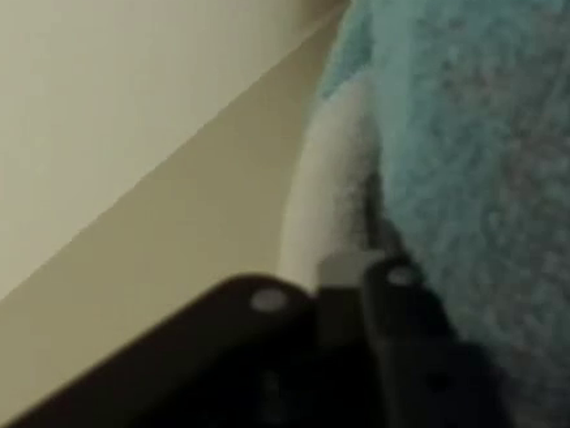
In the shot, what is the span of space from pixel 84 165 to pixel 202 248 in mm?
135

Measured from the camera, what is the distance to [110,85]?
834mm

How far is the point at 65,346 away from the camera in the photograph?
2.595 ft

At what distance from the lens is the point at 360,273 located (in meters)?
0.132

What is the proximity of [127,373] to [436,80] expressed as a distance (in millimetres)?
49

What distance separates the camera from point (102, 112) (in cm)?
84.2

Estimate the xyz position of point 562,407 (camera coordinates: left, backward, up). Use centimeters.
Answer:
(-3.3, -11.6, -2.3)

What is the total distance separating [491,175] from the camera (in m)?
0.113

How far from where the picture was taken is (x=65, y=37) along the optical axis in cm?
75.5

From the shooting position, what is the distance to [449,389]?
0.098m

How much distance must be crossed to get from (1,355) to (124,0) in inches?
12.25

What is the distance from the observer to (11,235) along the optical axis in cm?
78.9

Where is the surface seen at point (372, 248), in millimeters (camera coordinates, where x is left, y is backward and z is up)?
(-13, -147, -5)

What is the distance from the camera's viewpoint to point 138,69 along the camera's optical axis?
2.848 feet

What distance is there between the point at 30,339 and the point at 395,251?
697 millimetres

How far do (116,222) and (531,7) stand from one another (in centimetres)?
82.2

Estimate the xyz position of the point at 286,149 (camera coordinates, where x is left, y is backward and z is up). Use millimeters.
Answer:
(-1, -1018, 69)
